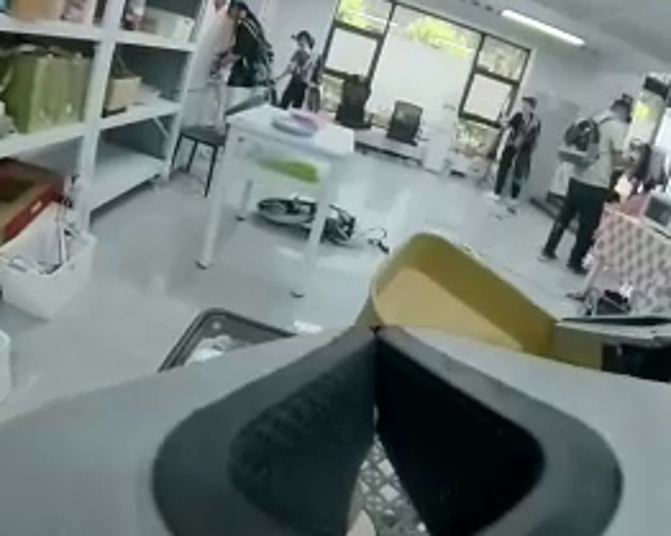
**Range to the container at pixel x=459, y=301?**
0.33 meters

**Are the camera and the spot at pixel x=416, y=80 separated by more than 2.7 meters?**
yep

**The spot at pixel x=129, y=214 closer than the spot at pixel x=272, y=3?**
yep

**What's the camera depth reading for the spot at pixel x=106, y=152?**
2.37 meters

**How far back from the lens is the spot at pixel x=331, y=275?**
2.35 meters

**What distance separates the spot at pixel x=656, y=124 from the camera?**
3.88 meters

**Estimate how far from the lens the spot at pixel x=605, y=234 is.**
2.71 meters

